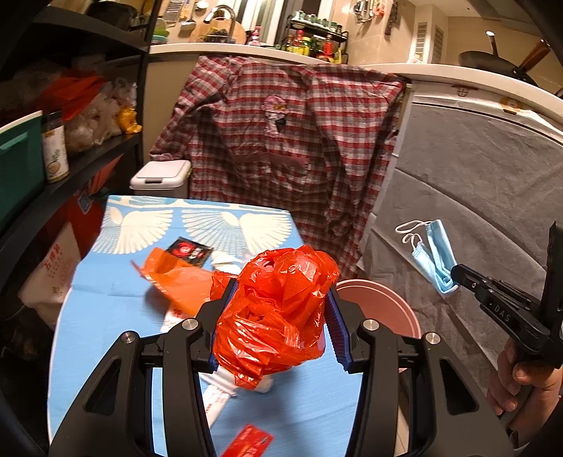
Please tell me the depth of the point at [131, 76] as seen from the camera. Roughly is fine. 52 cm
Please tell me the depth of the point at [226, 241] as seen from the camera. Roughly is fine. 46 cm
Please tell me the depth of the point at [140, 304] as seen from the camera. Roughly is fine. 28 cm
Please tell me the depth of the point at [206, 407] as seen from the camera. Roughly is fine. 18 cm
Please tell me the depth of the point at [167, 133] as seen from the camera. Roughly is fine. 69 cm
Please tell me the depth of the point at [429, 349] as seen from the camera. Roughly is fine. 5 cm
